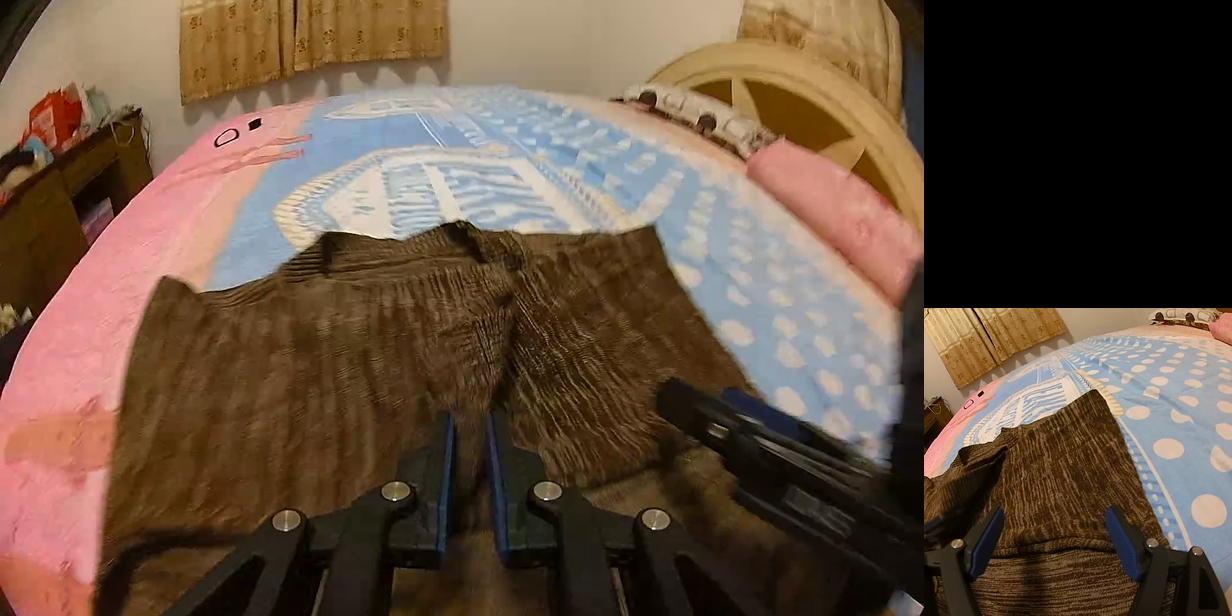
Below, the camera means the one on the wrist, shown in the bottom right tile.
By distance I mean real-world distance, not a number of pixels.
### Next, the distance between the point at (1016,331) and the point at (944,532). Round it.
2.03 m.

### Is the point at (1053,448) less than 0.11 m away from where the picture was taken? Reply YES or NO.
NO.

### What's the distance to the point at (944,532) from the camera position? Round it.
0.12 m.

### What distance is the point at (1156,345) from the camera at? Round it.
0.40 m.

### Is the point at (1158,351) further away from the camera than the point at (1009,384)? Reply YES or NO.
NO.

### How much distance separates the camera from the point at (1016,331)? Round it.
1.37 m.

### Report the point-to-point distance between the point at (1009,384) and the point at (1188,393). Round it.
0.68 m.

